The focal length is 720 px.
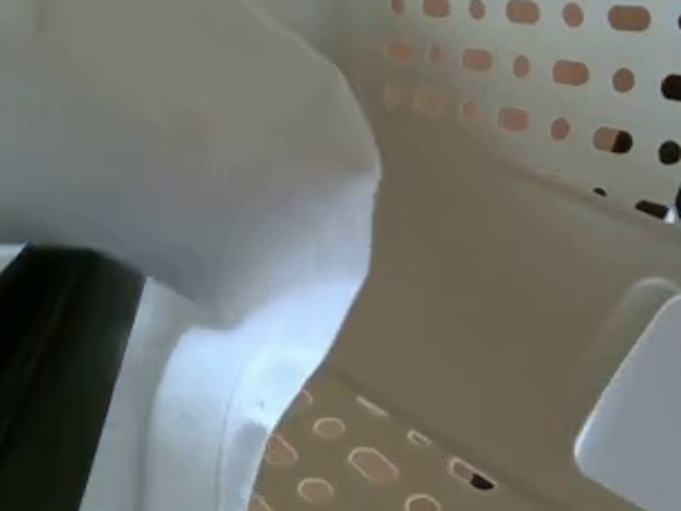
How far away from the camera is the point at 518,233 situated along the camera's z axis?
15.96 inches

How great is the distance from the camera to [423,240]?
0.414 metres

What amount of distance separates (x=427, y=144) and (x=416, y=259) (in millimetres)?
90

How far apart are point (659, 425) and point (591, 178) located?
468mm

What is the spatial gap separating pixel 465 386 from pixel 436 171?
0.149 meters

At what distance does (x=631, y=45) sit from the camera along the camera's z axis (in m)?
0.377

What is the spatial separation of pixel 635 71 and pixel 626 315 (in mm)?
134

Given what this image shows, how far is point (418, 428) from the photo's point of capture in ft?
1.084

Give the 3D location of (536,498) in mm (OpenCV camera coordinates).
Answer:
(83, 103, 303)

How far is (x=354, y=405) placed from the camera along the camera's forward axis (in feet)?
1.111

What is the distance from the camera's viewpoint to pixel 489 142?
44.3 cm

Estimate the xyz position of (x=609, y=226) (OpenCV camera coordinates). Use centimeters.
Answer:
(14.9, -1.6, 38.8)

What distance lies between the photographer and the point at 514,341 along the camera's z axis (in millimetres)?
365

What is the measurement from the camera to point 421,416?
0.336 metres

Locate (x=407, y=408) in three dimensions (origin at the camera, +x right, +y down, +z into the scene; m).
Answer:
(0.032, 0.072, 0.339)

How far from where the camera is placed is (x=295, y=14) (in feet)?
1.586
